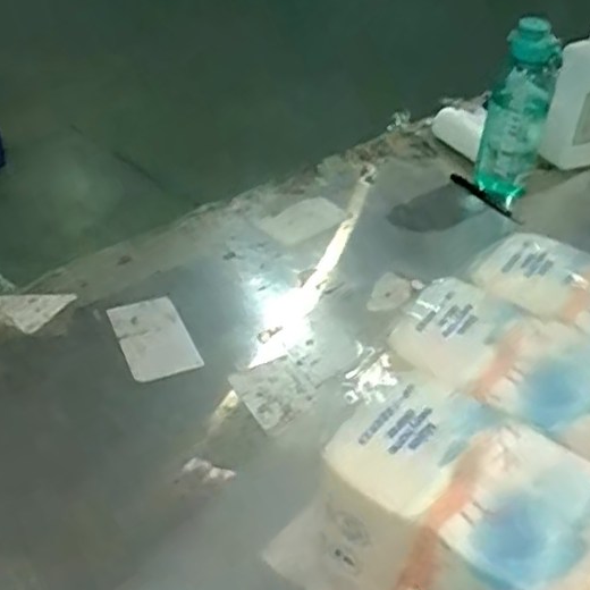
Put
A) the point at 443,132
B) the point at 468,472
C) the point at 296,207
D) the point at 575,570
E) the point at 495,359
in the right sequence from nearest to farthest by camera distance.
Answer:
the point at 575,570, the point at 468,472, the point at 495,359, the point at 296,207, the point at 443,132

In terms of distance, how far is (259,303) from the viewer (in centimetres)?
89.5

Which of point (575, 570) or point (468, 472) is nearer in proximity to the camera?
point (575, 570)

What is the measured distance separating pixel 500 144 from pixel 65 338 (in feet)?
2.198

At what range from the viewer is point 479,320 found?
470 mm

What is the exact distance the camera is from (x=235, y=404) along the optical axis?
740 millimetres

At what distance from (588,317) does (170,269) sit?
57.4 cm

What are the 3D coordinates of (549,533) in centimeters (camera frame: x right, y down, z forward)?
(11.9, 11.1, 34.5)

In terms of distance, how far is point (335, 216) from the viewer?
1.032m

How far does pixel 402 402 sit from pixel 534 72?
789 mm

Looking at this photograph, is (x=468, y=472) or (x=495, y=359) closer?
(x=468, y=472)

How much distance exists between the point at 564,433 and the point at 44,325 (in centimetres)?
61.3

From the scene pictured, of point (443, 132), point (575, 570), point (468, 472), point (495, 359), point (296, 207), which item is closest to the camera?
point (575, 570)

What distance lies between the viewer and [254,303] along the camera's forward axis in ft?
2.935

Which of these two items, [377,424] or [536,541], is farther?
[377,424]

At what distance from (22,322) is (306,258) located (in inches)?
14.41

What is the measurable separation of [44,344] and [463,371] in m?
0.537

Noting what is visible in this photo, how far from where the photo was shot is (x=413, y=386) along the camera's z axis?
41.0 centimetres

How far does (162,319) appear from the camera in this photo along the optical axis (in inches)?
32.96

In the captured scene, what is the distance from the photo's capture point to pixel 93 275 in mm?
911

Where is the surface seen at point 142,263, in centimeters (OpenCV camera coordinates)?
(-19.1, -3.9, 93.3)

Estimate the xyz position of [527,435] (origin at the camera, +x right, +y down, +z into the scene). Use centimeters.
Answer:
(12.3, 7.4, 39.2)

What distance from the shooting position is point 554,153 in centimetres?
117.5
